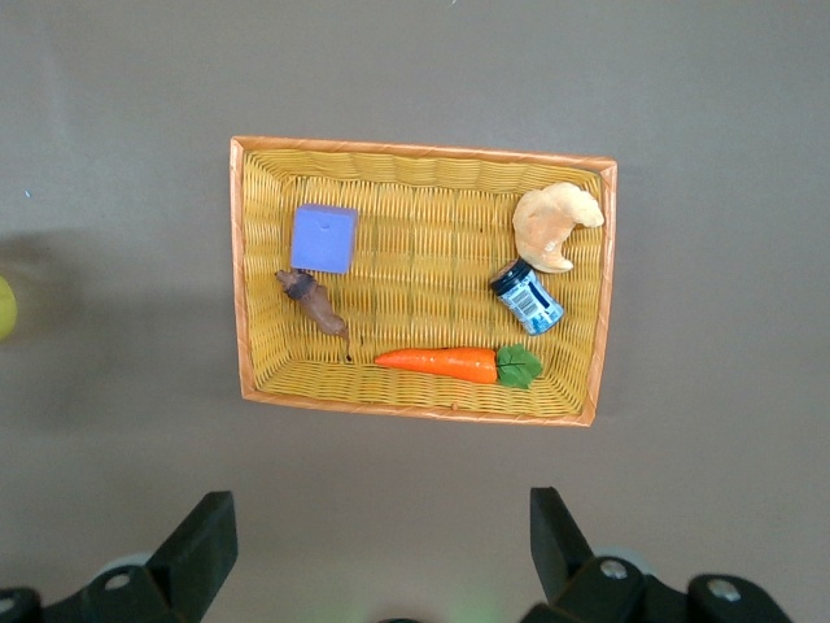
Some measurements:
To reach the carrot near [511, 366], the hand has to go right.
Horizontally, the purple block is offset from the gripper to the left.
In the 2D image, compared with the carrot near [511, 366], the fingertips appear lower.
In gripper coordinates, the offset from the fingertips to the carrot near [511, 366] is 5 inches right, 2 inches down and 16 inches forward.
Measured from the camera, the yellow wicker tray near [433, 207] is 22 inches away.
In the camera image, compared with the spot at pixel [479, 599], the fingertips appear higher.
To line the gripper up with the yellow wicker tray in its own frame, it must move 5 inches up.
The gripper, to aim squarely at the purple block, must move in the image up.
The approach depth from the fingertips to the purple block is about 15 inches.
